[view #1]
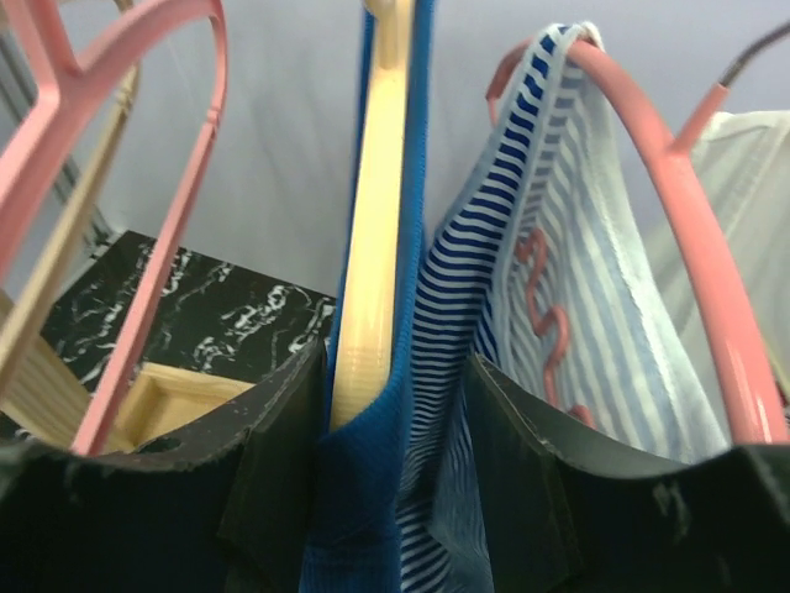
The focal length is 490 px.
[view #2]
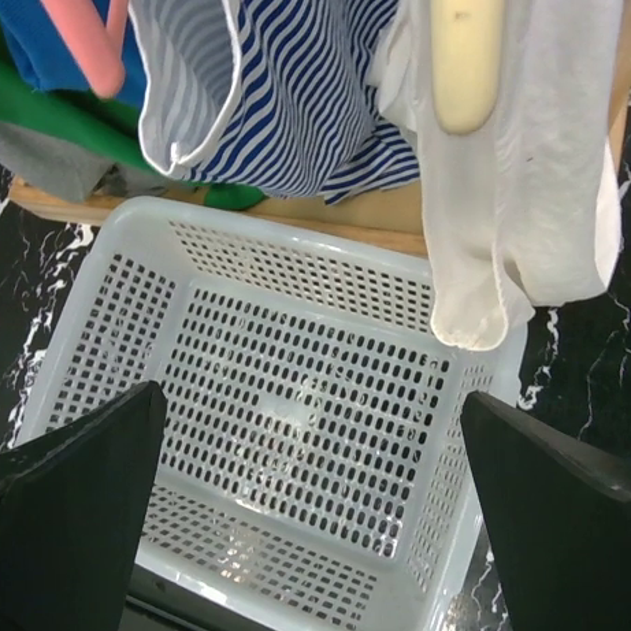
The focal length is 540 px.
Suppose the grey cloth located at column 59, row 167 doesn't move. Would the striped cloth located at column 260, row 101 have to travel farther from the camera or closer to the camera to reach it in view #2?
Farther
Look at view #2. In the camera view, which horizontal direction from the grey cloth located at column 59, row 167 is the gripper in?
Right
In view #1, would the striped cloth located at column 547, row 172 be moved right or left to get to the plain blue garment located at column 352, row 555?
Left
